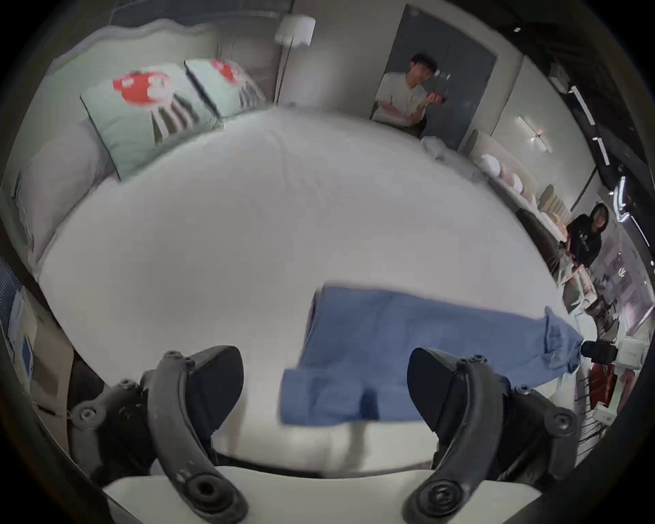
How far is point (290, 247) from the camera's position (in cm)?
24.2

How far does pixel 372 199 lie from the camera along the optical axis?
354mm

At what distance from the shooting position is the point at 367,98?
191.9cm

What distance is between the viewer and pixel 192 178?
0.300 m

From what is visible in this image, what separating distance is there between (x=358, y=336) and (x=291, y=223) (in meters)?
0.176

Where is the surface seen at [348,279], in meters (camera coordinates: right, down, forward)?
(0.024, 0.021, 0.229)

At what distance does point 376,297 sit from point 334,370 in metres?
0.094

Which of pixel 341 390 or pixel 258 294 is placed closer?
pixel 341 390

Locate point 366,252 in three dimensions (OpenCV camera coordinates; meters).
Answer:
(0.052, -0.012, 0.261)

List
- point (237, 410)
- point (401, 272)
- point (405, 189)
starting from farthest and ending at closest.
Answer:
1. point (405, 189)
2. point (401, 272)
3. point (237, 410)

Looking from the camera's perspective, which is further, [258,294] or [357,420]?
[258,294]

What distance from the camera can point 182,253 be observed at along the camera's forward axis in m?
0.202

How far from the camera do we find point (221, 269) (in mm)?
202

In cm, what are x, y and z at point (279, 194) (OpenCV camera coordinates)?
(-8.2, -11.3, 30.7)

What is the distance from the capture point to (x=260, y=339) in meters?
0.167

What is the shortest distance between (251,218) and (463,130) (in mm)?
3348

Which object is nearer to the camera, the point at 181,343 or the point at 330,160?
the point at 181,343

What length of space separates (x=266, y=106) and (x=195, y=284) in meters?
1.133

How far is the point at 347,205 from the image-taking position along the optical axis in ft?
1.057

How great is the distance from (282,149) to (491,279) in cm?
55.9

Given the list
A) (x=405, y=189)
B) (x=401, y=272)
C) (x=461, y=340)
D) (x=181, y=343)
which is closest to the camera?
(x=181, y=343)

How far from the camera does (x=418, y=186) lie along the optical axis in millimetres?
463

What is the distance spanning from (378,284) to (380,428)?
0.162 m
